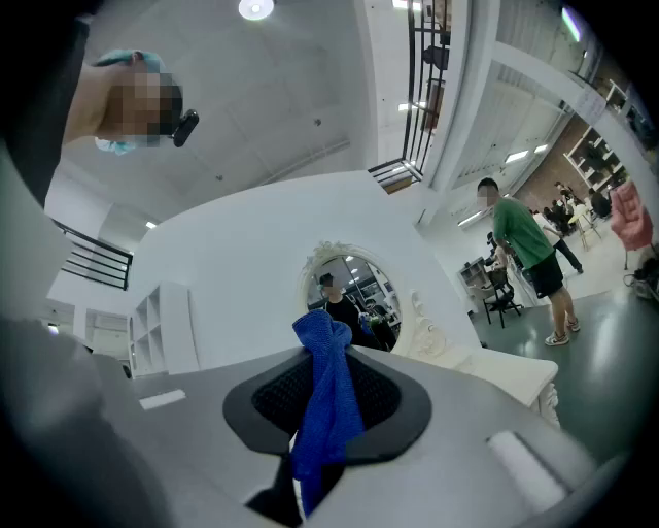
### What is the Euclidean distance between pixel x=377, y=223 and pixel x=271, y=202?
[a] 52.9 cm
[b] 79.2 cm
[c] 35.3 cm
[b]

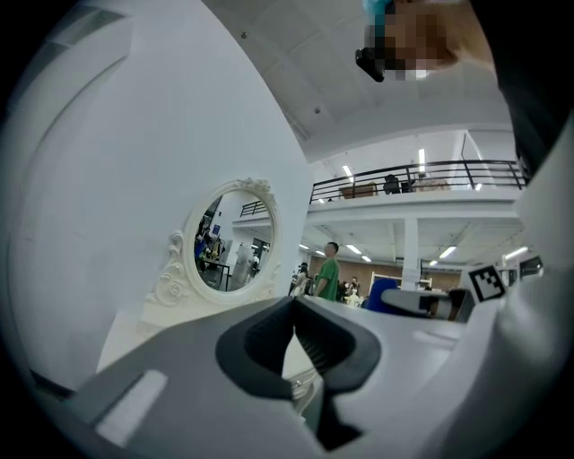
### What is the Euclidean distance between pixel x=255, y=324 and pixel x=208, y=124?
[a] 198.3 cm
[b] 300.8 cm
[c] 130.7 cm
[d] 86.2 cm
[d]

